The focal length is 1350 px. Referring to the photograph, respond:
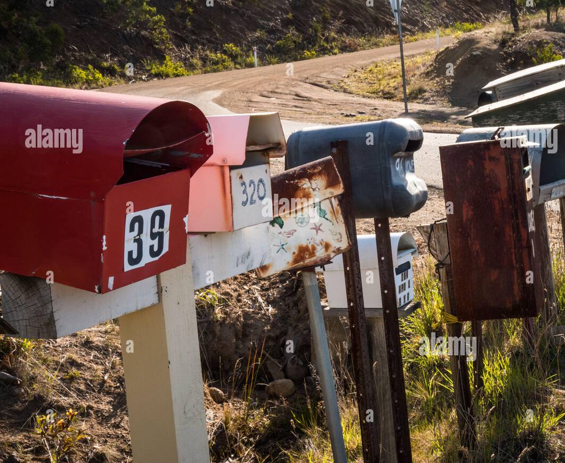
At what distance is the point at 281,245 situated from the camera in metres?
3.78

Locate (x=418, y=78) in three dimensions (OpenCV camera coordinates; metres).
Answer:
(3.59, -4.05, 35.70)

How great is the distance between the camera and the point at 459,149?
481 centimetres

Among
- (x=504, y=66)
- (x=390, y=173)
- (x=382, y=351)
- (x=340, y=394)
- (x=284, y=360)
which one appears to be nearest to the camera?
(x=390, y=173)

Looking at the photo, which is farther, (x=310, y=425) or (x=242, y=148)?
(x=310, y=425)

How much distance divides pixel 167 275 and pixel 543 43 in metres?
32.0

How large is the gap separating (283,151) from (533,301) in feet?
4.42

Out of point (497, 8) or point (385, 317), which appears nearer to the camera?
point (385, 317)

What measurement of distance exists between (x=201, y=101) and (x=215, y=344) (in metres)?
20.2

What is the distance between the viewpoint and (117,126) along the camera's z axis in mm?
2444

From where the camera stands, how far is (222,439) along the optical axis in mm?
7125

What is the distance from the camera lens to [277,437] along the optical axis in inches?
300

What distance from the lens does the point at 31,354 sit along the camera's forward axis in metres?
6.49

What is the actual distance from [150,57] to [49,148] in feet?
140

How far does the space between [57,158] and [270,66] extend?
42333 mm

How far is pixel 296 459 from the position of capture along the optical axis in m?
6.64

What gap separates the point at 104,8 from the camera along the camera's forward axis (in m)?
46.8

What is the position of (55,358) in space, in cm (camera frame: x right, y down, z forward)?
(-114, 64, 679)

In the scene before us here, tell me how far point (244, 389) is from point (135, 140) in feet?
14.5

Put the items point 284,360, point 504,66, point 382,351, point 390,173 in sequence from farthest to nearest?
point 504,66 > point 284,360 > point 382,351 > point 390,173

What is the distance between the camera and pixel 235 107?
90.8ft

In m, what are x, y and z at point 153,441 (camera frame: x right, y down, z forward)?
(-0.30, 0.48, 3.11)

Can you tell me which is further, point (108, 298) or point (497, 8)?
point (497, 8)
